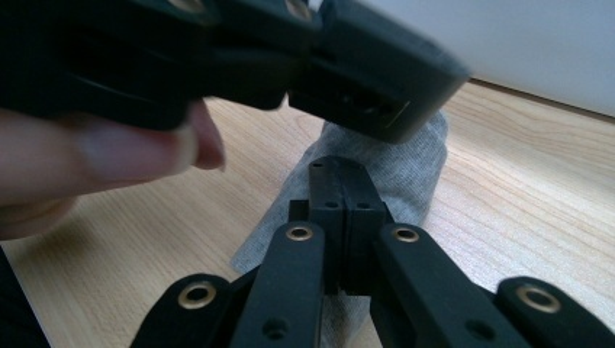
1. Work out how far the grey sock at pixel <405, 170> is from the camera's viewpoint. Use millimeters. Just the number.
112
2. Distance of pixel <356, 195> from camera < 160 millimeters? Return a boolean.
True
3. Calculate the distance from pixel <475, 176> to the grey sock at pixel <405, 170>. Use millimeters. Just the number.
42
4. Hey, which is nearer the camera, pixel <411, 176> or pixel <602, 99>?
pixel <411, 176>
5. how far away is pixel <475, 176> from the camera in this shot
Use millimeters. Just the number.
133
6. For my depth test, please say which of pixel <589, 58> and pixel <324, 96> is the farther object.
pixel <589, 58>
